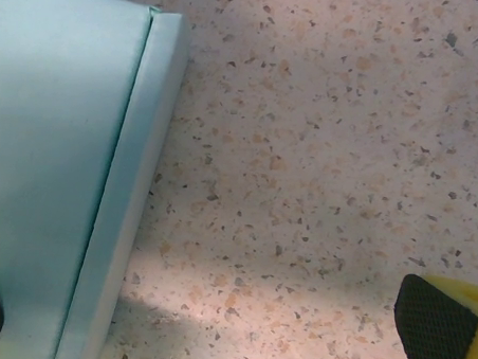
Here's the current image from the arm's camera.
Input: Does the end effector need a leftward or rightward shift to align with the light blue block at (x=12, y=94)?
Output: left
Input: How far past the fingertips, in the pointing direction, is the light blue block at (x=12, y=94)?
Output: 1.9 cm
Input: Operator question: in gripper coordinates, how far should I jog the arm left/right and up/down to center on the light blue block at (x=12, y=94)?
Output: 4.1 cm left, 4.1 cm up
